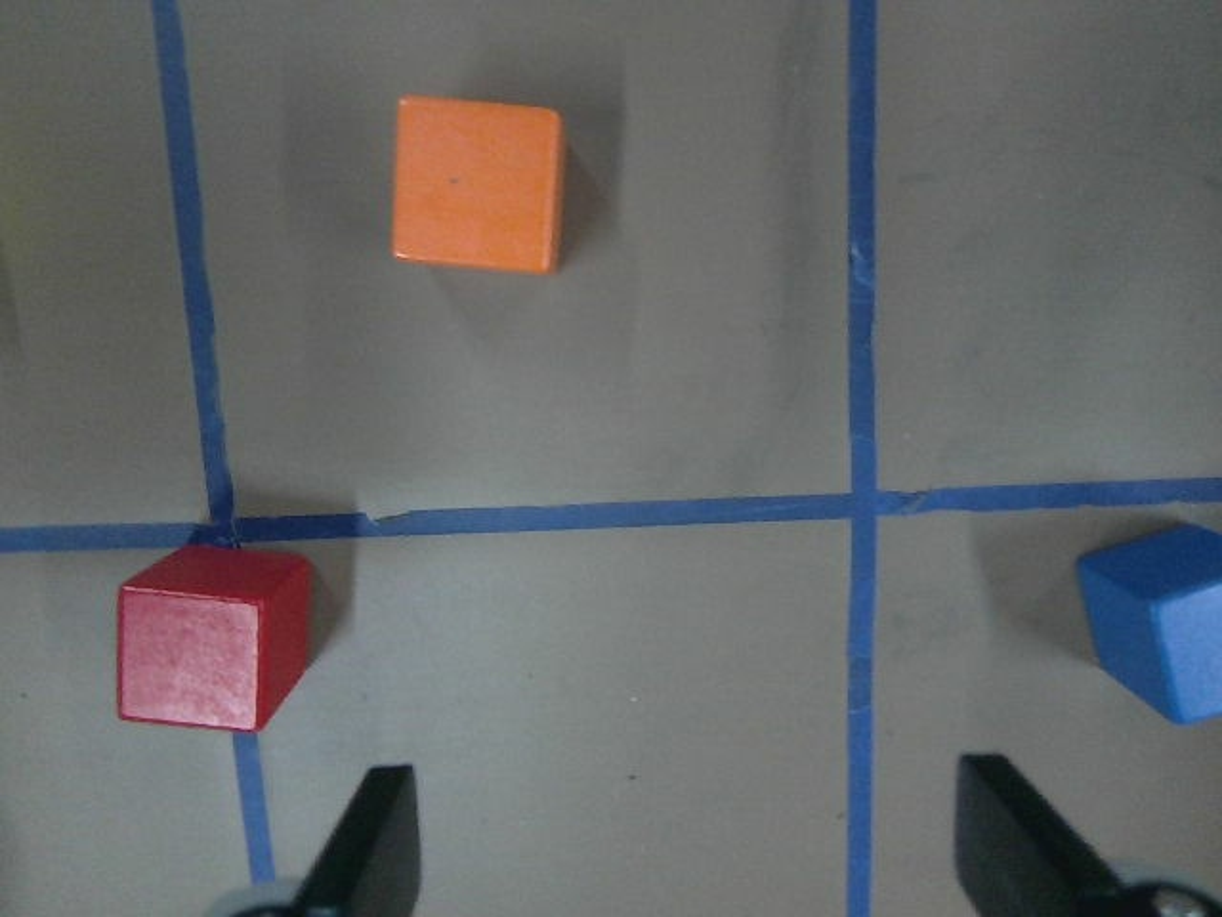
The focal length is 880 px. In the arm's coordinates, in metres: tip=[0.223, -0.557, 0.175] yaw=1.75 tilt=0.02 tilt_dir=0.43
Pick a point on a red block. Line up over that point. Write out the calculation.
Red block: at (214, 621)
Going straight down, the gripper lands at: (645, 555)
Gap right in the image ≈ -0.145 m
Gap up in the image ≈ -0.008 m
Image right, in the arm's axes = (cos(yaw), sin(yaw)) = (cos(1.75), sin(1.75)) = (-0.178, 0.984)
Image up, in the arm's axes = (-sin(yaw), cos(yaw)) = (-0.984, -0.178)
Move = gap right × image right + gap up × image up = -0.145 × (-0.178, 0.984) + (-0.008) × (-0.984, -0.178) = (0.034, -0.141) m
Target = tip + move = (0.223, -0.557) + (0.034, -0.141) = (0.257, -0.698) m
Distance to move = √(0.034² + (-0.141)²) = 0.145 m
Lined up before the move (within 0.02 m)? 0.145 ≥ 0.02, so no
